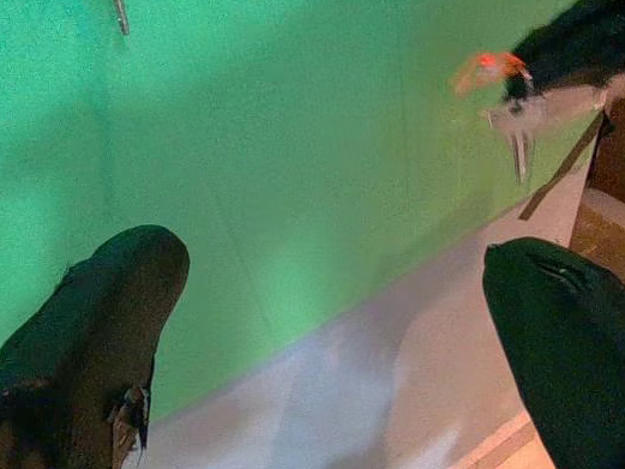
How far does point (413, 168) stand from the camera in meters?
0.304

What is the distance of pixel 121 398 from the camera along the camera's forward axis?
0.231 feet

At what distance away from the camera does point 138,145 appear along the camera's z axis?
0.199m

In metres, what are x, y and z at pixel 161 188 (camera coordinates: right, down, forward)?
(-0.068, -0.020, 0.216)

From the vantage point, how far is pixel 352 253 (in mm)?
319

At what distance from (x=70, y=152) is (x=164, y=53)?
54 millimetres

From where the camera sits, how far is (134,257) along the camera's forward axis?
3.20 inches

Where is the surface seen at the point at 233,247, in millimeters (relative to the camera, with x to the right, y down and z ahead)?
(-42, 7, 260)

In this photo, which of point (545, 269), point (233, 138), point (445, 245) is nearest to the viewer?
point (545, 269)

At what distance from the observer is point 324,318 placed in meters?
0.345

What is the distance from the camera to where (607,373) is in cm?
6.8

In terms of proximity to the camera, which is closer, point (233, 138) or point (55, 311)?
point (55, 311)

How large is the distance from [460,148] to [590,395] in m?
0.265

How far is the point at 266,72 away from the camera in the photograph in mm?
212

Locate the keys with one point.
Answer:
(522, 134)

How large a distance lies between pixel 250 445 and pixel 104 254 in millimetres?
354

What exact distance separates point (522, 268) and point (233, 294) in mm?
212

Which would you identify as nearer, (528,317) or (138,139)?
(528,317)
